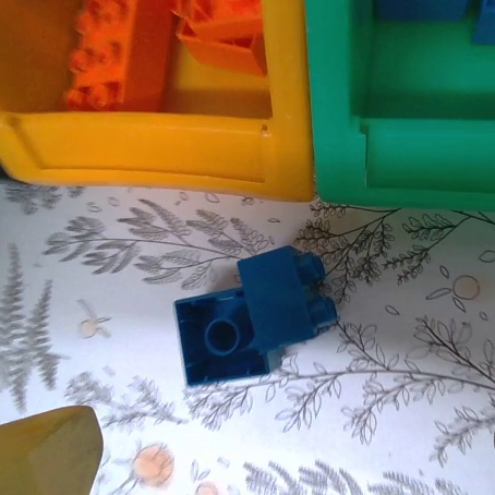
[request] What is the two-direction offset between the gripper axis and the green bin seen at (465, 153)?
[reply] Right 4.7 cm and up 4.9 cm.
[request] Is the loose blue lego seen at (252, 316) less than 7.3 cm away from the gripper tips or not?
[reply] Yes.
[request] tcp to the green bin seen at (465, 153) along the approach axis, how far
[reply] ~4.9 cm.
